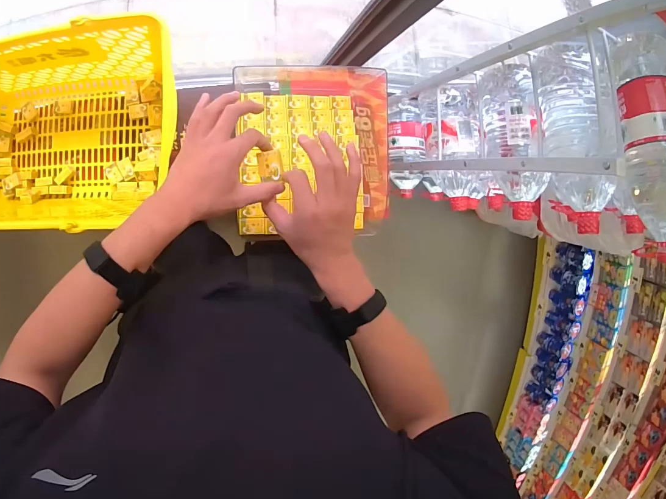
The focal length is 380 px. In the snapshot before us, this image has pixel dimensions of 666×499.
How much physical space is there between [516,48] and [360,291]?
1.815ft

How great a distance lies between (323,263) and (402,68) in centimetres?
119.4

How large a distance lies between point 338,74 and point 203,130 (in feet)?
1.328

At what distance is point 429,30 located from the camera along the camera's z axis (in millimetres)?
1248

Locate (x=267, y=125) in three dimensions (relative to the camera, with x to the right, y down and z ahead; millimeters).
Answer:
(-111, -219, 628)

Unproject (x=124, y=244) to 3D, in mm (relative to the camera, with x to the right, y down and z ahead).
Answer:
(-201, -5, 325)

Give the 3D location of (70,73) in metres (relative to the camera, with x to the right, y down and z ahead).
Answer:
(-0.462, -0.331, 0.502)

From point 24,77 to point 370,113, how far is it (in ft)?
2.257

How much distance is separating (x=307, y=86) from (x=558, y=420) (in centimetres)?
174.0

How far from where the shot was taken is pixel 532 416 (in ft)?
5.145

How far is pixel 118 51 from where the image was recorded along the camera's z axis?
46.4 cm

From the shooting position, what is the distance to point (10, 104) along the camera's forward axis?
1.722ft

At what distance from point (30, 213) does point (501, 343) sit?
214.6cm

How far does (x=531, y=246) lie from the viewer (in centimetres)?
165.8

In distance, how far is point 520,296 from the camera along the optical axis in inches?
70.55

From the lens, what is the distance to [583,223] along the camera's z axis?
57.1 centimetres

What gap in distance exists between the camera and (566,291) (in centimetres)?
146.7

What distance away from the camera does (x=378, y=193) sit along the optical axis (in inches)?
30.12
